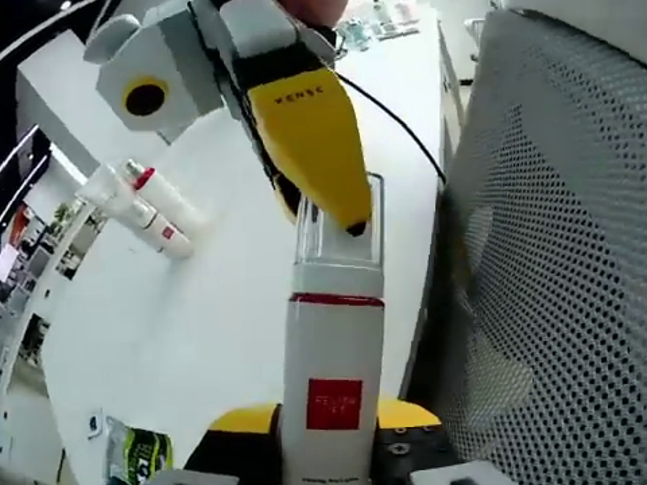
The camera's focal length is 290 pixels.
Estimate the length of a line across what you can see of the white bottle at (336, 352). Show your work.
Physical size ≈ 2.6 cm
Opposite edges: (286, 349), (380, 355)
Apparent size = sqrt((380 - 286)^2 + (355 - 349)^2) = 94 px
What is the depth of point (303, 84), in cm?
6.7
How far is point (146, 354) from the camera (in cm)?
30.4
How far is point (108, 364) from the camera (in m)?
0.337
